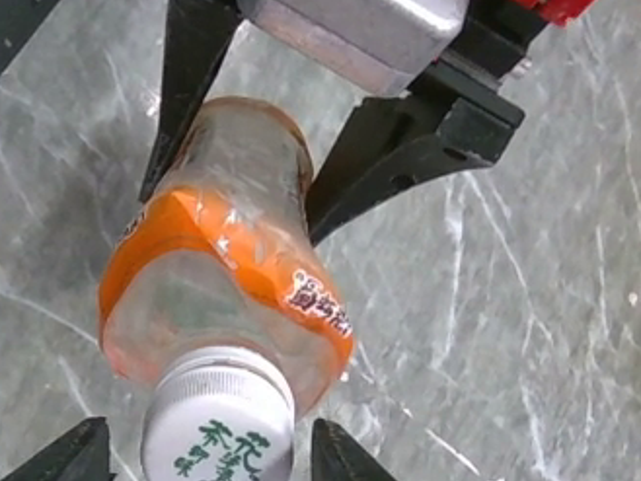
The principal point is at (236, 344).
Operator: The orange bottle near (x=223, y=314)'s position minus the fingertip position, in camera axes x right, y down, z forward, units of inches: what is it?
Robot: (0.1, -1.0, 1.2)
